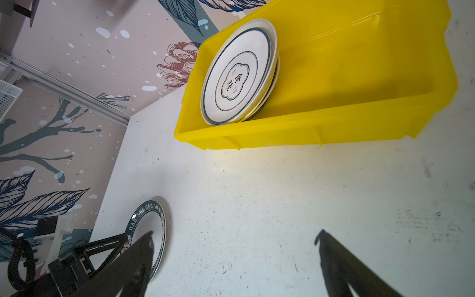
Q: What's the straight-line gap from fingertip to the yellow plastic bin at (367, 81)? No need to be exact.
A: Around 29 centimetres to the yellow plastic bin at (367, 81).
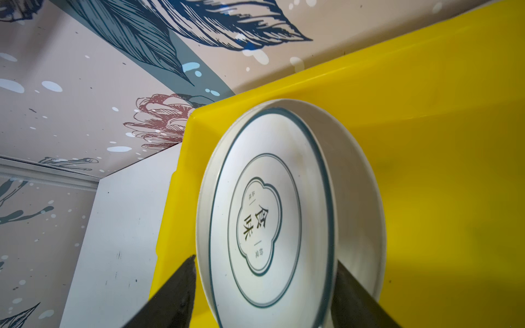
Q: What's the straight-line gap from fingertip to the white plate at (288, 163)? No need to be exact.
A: Around 6 centimetres to the white plate at (288, 163).
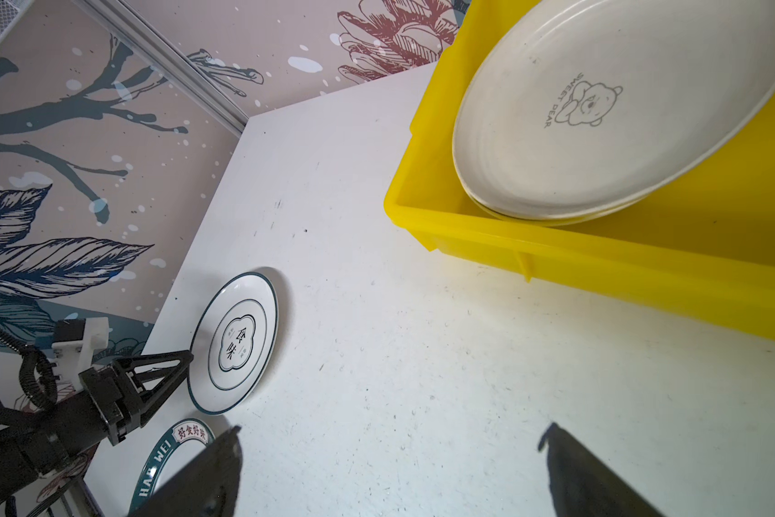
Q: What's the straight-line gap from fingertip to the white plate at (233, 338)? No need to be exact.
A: Around 42 centimetres to the white plate at (233, 338).
